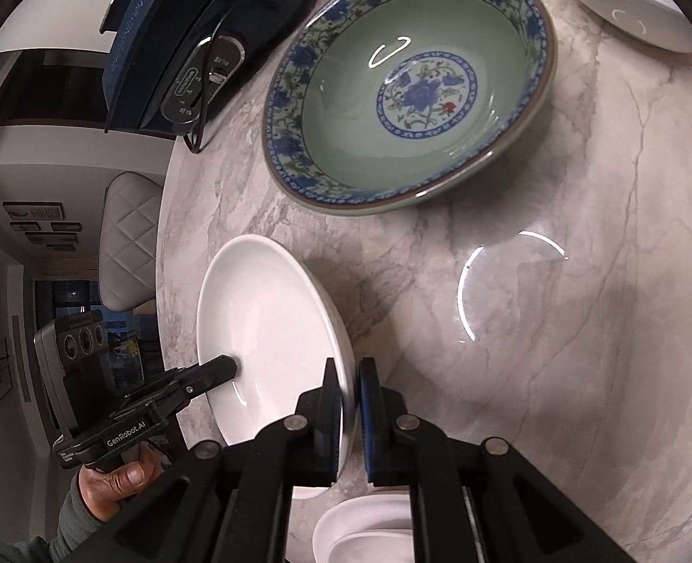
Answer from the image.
Find the depth of pixel (487,416). Measure in inches. Answer in JSON.
Answer:
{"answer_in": 4.5}
how far between the padded chair @ (128,244) and pixel (342,225)
Measure in inches. Answer in JSON.
Answer:
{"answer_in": 37.4}
Would pixel (292,351) be farther from the viewpoint than the padded chair @ (128,244)? Answer in JSON.
Answer:
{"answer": false}
For this photo, is pixel (118,201) or pixel (247,130) closer to the camera? Answer in JSON.
Answer:
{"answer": "pixel (247,130)"}
What's the distance to pixel (246,115) from the camera position in inches? Answer in JSON.
Answer:
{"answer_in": 10.6}
is pixel (342,225) nearer to camera compared to pixel (322,347)
Answer in JSON.
Answer:
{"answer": false}
Determine the distance from pixel (118,201) to pixel (292,351). Measure in inches. Answer in JSON.
Answer:
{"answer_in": 39.3}
Q: distance between pixel (322,347) and pixel (487,416) in inches? Answer in JSON.
Answer:
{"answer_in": 3.5}
